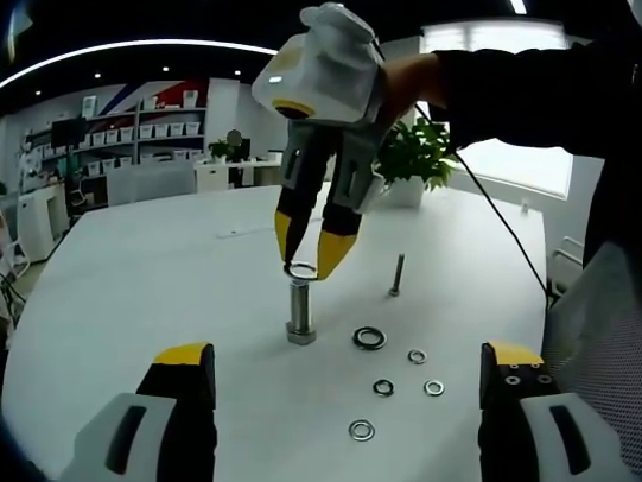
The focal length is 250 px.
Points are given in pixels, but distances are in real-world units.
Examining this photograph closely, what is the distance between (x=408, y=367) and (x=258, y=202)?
77.2 cm

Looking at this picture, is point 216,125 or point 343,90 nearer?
point 343,90

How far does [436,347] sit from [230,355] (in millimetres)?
214

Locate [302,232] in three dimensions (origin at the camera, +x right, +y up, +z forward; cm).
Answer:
(-1.7, 0.8, 23.1)

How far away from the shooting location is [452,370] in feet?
0.656

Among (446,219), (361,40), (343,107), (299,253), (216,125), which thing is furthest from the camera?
(216,125)

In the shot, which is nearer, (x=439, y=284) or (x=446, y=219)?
(x=439, y=284)

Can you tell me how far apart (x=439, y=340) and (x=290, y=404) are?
0.581ft

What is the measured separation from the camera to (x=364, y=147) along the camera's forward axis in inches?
6.59

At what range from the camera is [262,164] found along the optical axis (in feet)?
10.687

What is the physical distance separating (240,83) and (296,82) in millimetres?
6524

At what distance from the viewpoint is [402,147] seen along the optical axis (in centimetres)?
83.8

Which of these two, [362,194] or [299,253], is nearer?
[362,194]

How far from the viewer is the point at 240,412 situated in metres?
0.157

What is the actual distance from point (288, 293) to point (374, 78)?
0.903 feet

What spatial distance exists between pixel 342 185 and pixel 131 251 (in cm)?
47.4

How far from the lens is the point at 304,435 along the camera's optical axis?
14.4cm

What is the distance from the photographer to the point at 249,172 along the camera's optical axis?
3.824 m

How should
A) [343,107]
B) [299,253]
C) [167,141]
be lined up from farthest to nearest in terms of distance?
[167,141] → [299,253] → [343,107]

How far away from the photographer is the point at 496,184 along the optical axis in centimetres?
191.8

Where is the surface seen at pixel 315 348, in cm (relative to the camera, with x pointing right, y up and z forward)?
(-0.7, -10.8, 23.8)

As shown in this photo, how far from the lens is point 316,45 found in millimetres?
109

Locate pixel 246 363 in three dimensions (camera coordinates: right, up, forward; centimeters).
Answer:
(-7.2, -11.5, 20.9)
